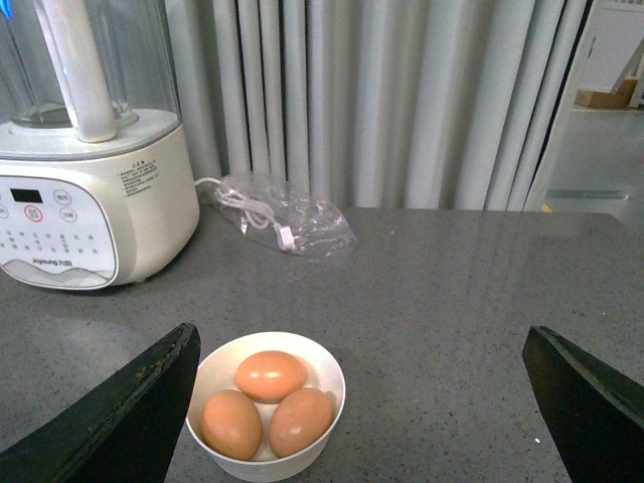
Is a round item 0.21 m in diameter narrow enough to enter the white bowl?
no
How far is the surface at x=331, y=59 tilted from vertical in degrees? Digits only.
2
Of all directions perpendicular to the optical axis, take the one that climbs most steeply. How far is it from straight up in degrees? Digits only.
30
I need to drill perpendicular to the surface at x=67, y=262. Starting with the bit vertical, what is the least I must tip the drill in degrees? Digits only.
89
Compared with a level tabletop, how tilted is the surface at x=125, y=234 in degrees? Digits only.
89
